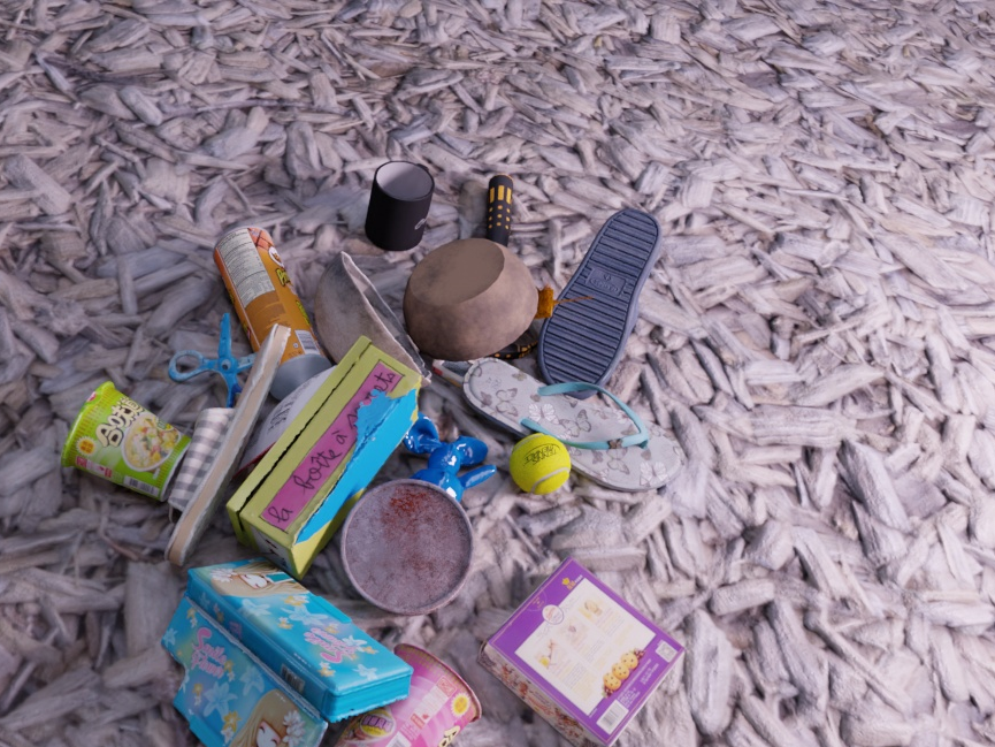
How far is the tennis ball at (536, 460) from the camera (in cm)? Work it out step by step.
Opposite edges: (509, 464), (571, 464)
Physical size across the line of sight ≈ 6.8 cm
Apparent size = 571 - 509 = 62 px
Focal length ≈ 1060 px
Distance = focal length × physical size / apparent size = 1060 × 6.8 / 62 = 116.3 cm
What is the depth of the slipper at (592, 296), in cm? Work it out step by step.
Opposite edges: (647, 212), (561, 383)
Physical size across the line of sight ≈ 23.5 cm
Apparent size = √((647 - 561)² + (383 - 212)²) = 191 px
Distance = focal length × physical size / apparent size = 1060 × 23.5 / 191 = 130.4 cm
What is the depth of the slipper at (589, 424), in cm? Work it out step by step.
Opposite edges: (470, 363), (672, 479)
Physical size across the line of sight ≈ 26.2 cm
Apparent size = √((672 - 470)² + (479 - 363)²) = 233 px
Distance = focal length × physical size / apparent size = 1060 × 26.2 / 233 = 119.2 cm
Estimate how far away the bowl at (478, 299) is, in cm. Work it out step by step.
Opposite edges: (402, 302), (538, 302)
Physical size across the line of sight ≈ 16.0 cm
Apparent size = 538 - 402 = 136 px
Distance = focal length × physical size / apparent size = 1060 × 16.0 / 136 = 124.7 cm
